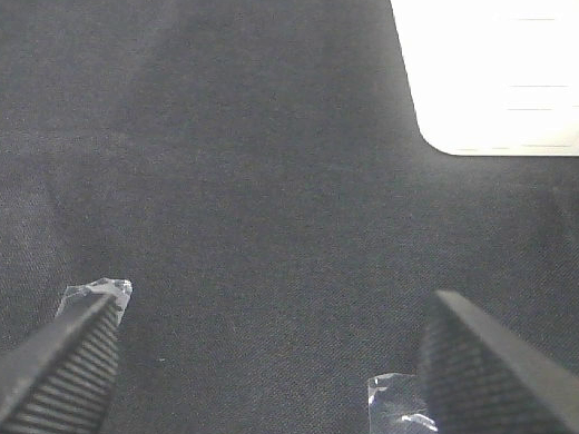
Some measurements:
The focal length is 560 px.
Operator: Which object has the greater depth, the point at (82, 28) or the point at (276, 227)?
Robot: point at (82, 28)
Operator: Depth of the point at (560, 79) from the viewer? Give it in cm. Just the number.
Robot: 39.5
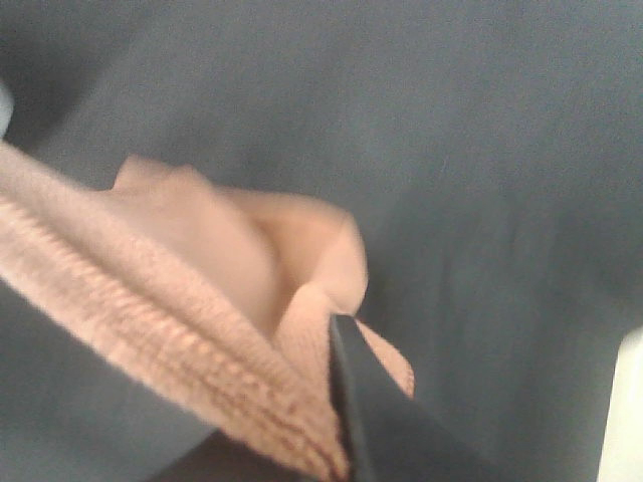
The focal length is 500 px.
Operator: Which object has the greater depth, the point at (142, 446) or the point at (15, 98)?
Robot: point at (15, 98)
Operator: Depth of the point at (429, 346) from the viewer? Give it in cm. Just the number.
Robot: 45.1
